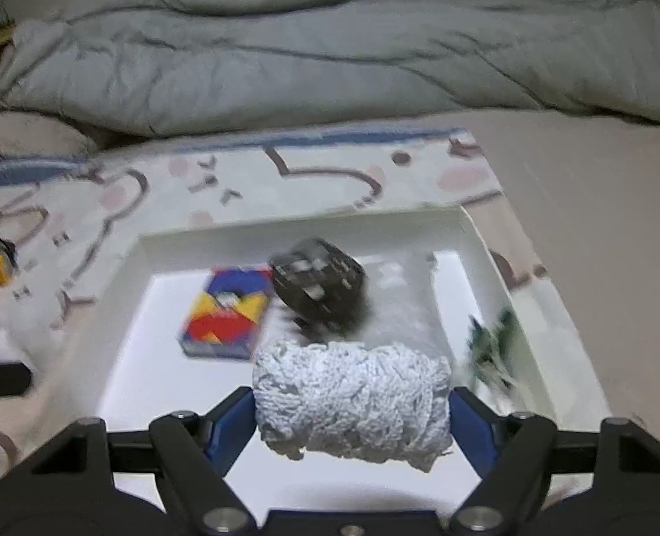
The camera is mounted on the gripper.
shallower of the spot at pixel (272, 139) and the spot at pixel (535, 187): spot at pixel (535, 187)
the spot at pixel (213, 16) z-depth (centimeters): 88.1
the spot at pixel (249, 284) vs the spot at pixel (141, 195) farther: spot at pixel (141, 195)
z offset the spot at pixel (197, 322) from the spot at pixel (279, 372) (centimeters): 20.5
